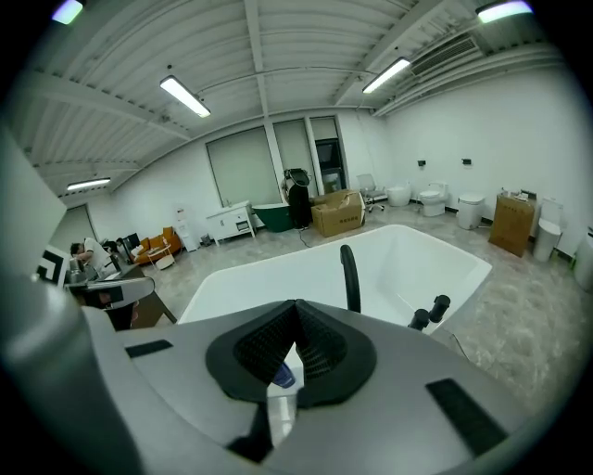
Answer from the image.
pixel (228, 157) range from camera = 3.06 meters
point-to-point distance pixel (268, 110)–pixel (372, 244) = 3.55 meters
distance from camera to pixel (268, 110) = 2.57 meters
farther from lens, pixel (372, 244) or pixel (244, 176) = pixel (244, 176)
pixel (201, 208) z-depth = 3.22 meters
